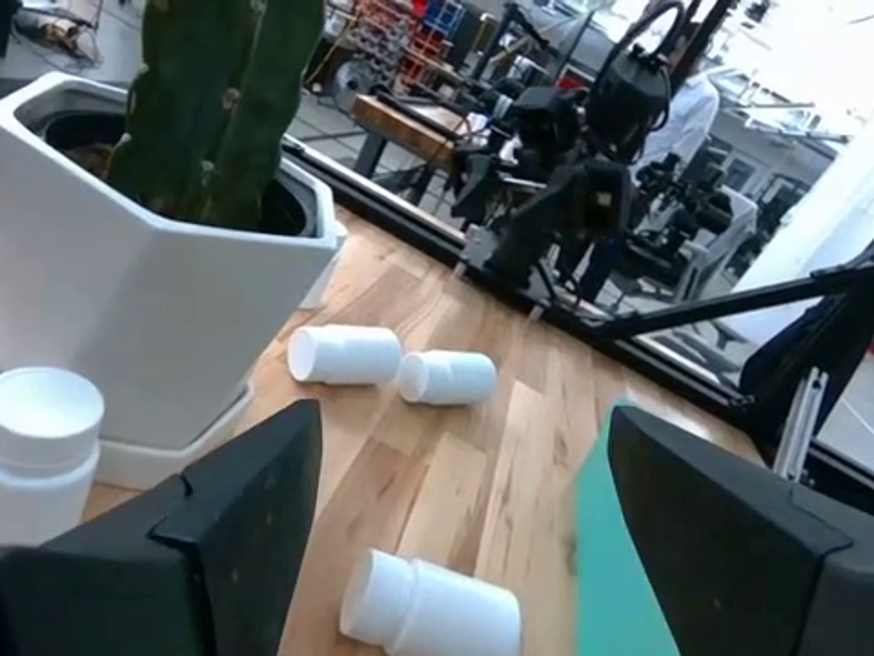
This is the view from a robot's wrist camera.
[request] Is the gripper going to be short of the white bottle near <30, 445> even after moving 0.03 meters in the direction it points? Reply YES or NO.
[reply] YES
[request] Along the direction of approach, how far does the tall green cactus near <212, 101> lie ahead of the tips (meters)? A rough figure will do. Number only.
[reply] 0.13
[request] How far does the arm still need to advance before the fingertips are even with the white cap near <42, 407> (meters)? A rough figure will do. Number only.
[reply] 0.07
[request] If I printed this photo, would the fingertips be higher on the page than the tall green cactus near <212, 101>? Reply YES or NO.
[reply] NO
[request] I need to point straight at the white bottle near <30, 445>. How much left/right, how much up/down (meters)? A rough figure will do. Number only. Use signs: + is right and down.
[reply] (-0.13, 0.04)
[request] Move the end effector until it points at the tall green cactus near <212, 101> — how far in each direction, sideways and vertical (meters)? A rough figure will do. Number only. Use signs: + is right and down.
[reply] (-0.08, -0.06)
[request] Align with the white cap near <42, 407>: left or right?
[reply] left
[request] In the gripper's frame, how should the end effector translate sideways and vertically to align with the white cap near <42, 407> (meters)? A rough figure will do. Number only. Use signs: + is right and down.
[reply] (-0.13, 0.03)
